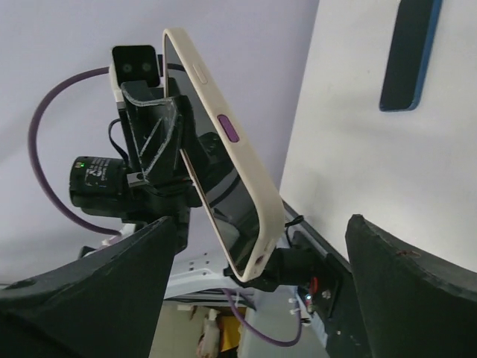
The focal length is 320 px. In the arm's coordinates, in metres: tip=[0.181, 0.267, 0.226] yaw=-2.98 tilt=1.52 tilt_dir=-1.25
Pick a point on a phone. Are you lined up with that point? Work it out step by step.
Phone: at (401, 86)
Where the gripper would land if lowered vertically: right of the picture
Offset right in the picture ≈ -0.087 m
Offset up in the picture ≈ 0.237 m
Picture right, in the arm's axes = (cos(yaw), sin(yaw)) = (cos(-2.98), sin(-2.98)) = (-0.987, -0.161)
Picture up, in the arm's axes = (-sin(yaw), cos(yaw)) = (0.161, -0.987)
Move = offset right × picture right + offset up × picture up = -0.087 × (-0.987, -0.161) + 0.237 × (0.161, -0.987) = (0.124, -0.220) m
New position = tip + move = (0.181, 0.267) + (0.124, -0.220) = (0.305, 0.047) m
Distance to move = √(0.124² + (-0.220)²) = 0.253 m
Lined up (within 0.02 m)? 0.253 ≥ 0.02, so no
